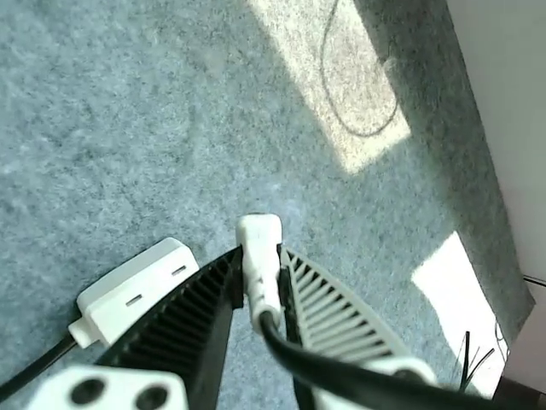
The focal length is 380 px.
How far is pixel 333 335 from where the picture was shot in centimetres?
9.0

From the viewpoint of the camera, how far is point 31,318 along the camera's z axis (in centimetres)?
15.3

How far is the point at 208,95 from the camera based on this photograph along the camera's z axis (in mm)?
192

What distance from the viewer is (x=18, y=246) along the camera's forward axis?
147 mm

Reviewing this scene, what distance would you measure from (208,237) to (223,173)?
0.113 ft

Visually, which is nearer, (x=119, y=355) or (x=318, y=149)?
(x=119, y=355)

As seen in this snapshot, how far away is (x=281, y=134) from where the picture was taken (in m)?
0.228

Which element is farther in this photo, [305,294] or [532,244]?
[532,244]

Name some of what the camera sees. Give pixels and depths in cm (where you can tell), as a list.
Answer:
- white two-prong plug (258,243): 12.8 cm
- white outlet socket (136,291): 16.2 cm
- dark cable (35,371)
- thin looped wire (364,134)
- pale wall (512,103): 35.9 cm

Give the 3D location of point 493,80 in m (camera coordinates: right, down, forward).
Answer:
(0.201, -0.114, 0.353)

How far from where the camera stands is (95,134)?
0.160 meters

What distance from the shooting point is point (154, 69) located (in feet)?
0.567

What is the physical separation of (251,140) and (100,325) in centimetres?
11.7

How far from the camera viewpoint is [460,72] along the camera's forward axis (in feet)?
1.198

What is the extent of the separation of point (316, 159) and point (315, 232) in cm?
4.9

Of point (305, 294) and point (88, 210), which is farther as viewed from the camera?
point (88, 210)

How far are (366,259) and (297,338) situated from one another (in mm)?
222

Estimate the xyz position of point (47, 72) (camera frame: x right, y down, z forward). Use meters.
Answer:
(-0.085, -0.050, 0.145)
